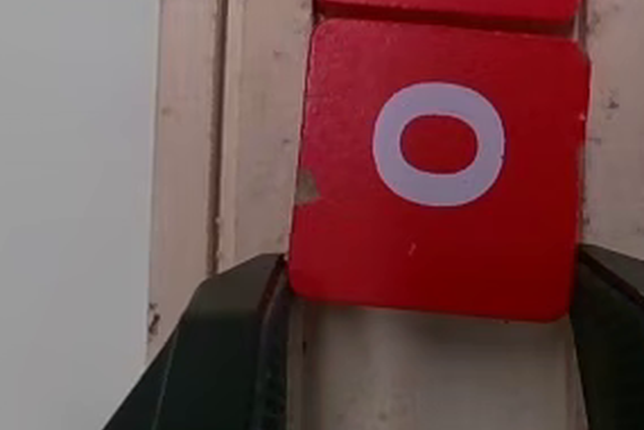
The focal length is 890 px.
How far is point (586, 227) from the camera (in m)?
0.116
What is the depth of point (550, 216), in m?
0.094
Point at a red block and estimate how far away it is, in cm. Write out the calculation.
Position in the image: (441, 157)
Edges: (301, 155), (580, 183)
Size in pixels = √((580 - 301)² + (183 - 155)²) = 280 px
True size ≈ 3.0 cm
Distance from the camera = focal length × true size / size in pixels = 890 × 3.0 / 280 = 9.5 cm
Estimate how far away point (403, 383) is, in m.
0.113
